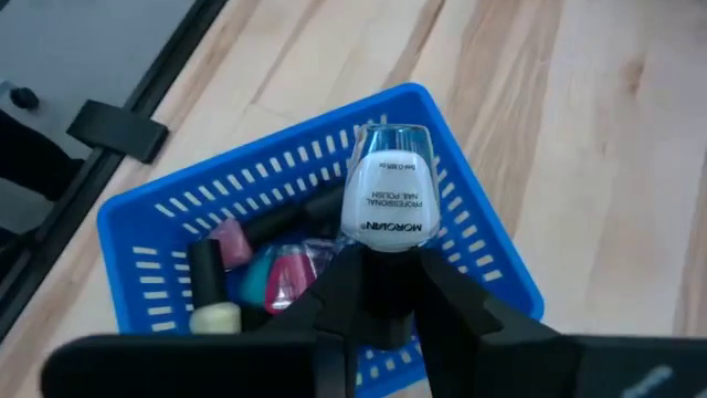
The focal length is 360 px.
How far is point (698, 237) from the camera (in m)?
0.199
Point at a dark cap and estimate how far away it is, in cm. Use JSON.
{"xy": [207, 271], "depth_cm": 16.8}
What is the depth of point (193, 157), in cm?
22.1
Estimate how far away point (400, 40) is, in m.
0.244
